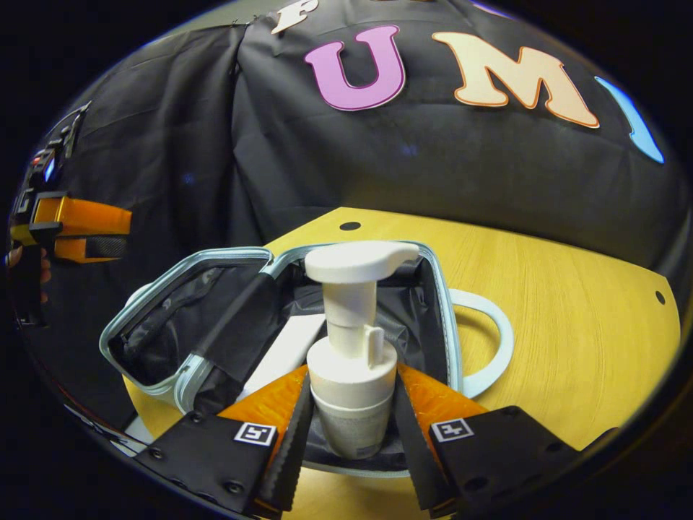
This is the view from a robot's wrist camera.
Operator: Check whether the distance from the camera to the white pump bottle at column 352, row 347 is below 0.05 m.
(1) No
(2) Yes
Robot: (1)
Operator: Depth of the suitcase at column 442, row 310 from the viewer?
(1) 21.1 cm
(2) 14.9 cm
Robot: (1)
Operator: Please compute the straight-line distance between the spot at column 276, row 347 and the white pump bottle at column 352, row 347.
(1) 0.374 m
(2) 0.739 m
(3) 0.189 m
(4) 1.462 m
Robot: (3)
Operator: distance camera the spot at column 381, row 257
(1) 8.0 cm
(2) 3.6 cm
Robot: (1)
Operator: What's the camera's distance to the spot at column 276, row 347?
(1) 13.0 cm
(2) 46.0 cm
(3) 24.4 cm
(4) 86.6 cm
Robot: (3)
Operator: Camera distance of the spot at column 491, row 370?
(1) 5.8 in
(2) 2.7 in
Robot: (1)
